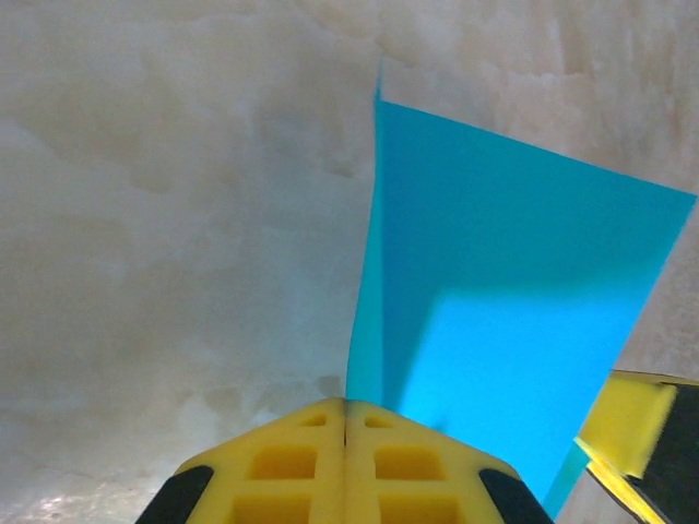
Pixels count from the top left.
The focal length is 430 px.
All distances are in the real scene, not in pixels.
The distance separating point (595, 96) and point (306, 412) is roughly 24.1 cm.
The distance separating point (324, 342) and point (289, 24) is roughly 9.4 cm.
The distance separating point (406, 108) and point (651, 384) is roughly 12.5 cm.
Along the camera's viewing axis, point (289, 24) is 11.9 cm out.
